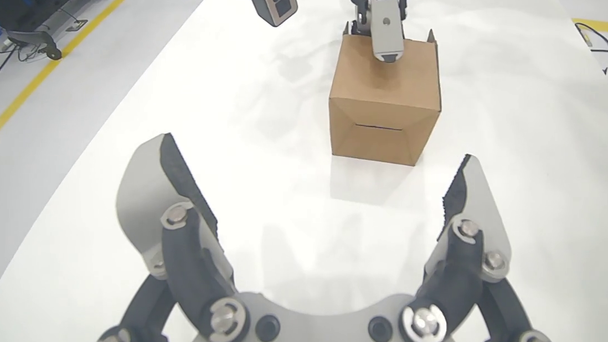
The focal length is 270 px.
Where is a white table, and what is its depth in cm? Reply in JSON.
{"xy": [210, 113], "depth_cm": 29.9}
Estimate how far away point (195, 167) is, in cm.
25.9
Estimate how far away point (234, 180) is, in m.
0.249
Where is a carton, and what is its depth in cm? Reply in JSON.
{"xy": [383, 105], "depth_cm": 19.5}
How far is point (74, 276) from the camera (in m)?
0.202
